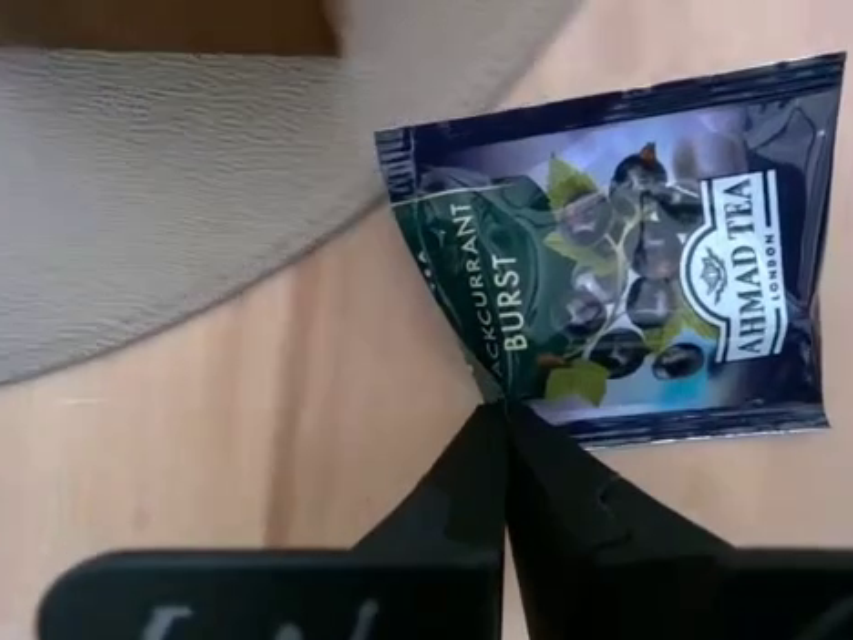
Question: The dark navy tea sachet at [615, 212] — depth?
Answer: Estimated at 0.096 m.

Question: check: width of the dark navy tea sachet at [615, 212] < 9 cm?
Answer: yes

